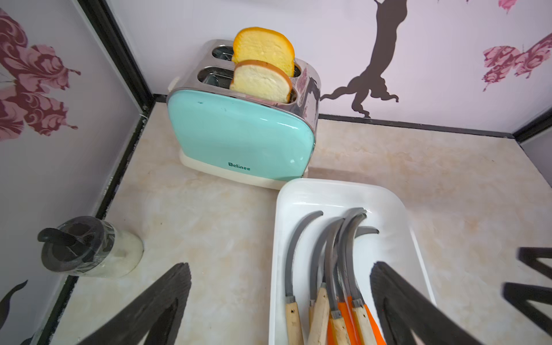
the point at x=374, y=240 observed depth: 39.2cm.
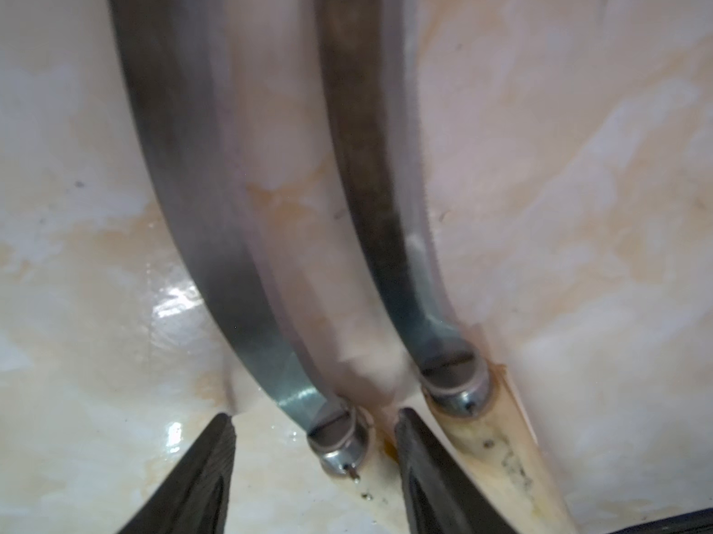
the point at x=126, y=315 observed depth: 7.3cm.
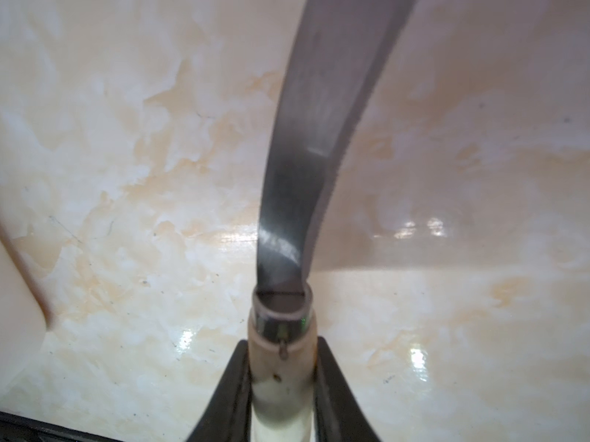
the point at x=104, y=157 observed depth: 11.9cm.
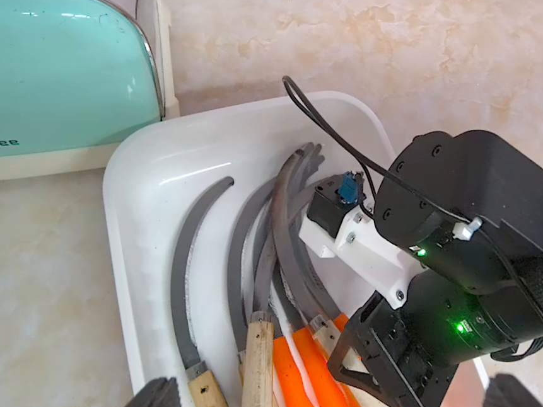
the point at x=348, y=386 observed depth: 35.3cm.
